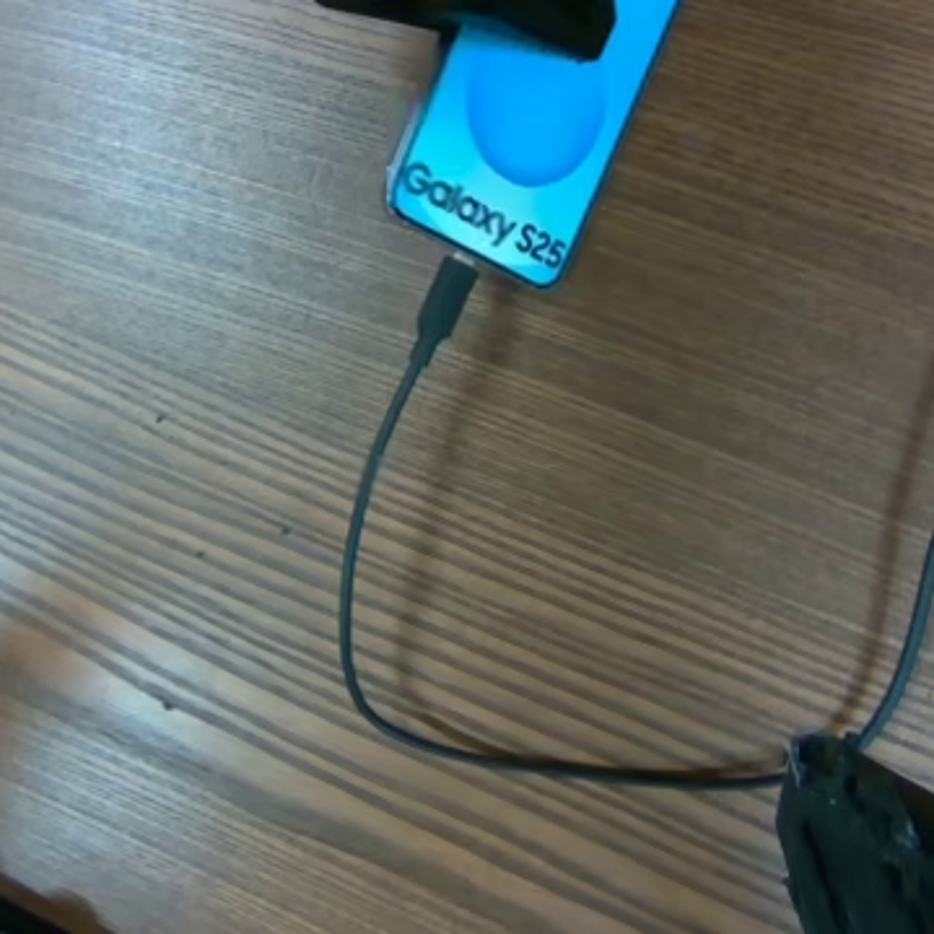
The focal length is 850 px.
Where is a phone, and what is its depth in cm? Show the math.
Pixel: (452, 180)
Edges: (439, 73), (613, 147)
Apparent size = sqrt((613 - 439)^2 + (147 - 73)^2) = 189 px
Physical size ≈ 5.9 cm
Distance = focal length * physical size / apparent size = 850 * 5.9 / 189 = 26.5 cm
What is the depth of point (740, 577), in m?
0.28
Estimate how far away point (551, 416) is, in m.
0.29
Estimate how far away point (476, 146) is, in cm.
25.7
